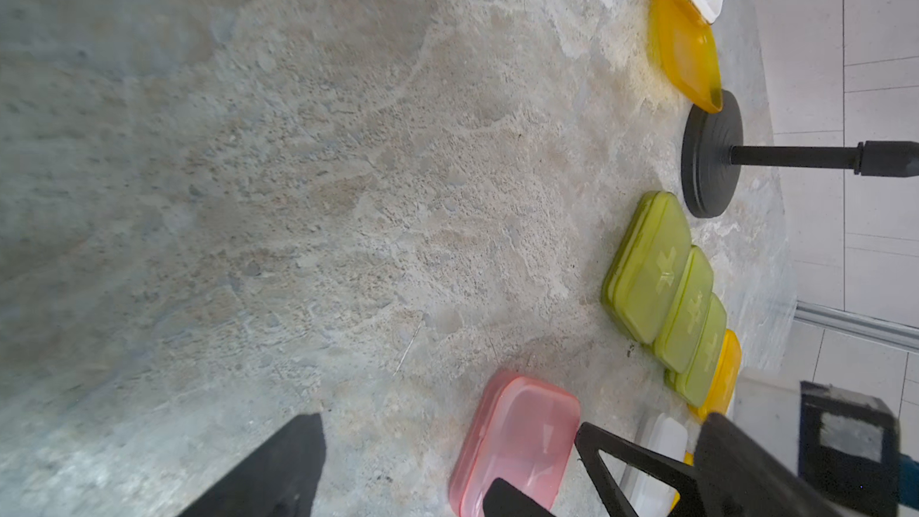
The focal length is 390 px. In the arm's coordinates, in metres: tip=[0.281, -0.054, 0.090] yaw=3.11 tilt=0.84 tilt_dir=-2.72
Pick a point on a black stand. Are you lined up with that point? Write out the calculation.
Black stand: at (713, 153)
Going straight down, the gripper lands at: (363, 325)
Gap right in the image ~ 0.309 m
Gap up in the image ~ 0.056 m
Image right, in the arm's axes = (cos(yaw), sin(yaw)) = (cos(3.11), sin(3.11)) = (-1.000, 0.032)
Image up, in the arm's axes = (-sin(yaw), cos(yaw)) = (-0.032, -1.000)
Move = gap right * image right + gap up * image up = 0.309 * (-1.000, 0.032) + 0.056 * (-0.032, -1.000) = (-0.311, -0.046) m
Goal = tip + move = (0.281, -0.054) + (-0.311, -0.046) = (-0.030, -0.100) m
Length of the move = sqrt((-0.311)**2 + (-0.046)**2) = 0.314 m
Lined up (within 0.02 m)? 0.314 >= 0.02, so no
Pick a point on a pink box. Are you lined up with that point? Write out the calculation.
Pink box: at (519, 443)
Going straight down, the gripper lands at: (363, 325)
Gap right in the image ~ 0.078 m
Gap up in the image ~ -0.086 m
Image right, in the arm's axes = (cos(yaw), sin(yaw)) = (cos(3.11), sin(3.11)) = (-1.000, 0.032)
Image up, in the arm's axes = (-sin(yaw), cos(yaw)) = (-0.032, -1.000)
Move = gap right * image right + gap up * image up = 0.078 * (-1.000, 0.032) + (-0.086) * (-0.032, -1.000) = (-0.075, 0.088) m
Goal = tip + move = (0.281, -0.054) + (-0.075, 0.088) = (0.206, 0.034) m
Length of the move = sqrt((-0.075)**2 + 0.088**2) = 0.116 m
Lined up (within 0.02 m)? 0.116 >= 0.02, so no
